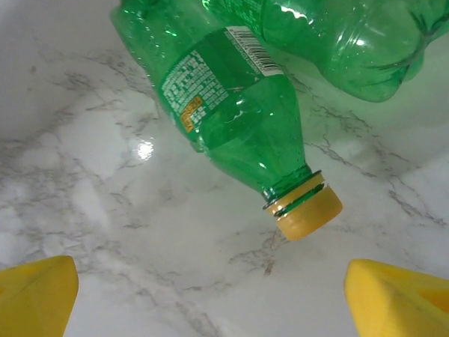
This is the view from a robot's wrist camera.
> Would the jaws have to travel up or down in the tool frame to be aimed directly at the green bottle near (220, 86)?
Up
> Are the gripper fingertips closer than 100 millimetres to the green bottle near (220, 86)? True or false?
True
